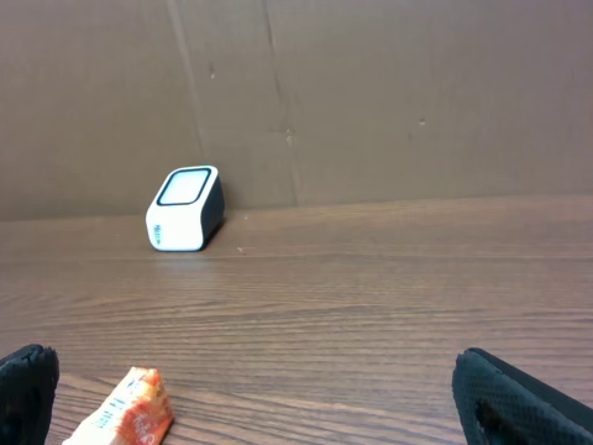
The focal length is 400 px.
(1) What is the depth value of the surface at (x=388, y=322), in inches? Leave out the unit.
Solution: 14.9
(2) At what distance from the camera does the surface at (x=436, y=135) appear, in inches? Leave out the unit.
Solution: 22.2
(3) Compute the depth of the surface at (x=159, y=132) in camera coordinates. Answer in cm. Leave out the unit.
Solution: 65.9
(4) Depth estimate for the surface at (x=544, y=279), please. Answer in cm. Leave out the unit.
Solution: 40.3
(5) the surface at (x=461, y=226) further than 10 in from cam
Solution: yes
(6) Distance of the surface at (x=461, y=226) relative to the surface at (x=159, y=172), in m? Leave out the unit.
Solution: 0.491
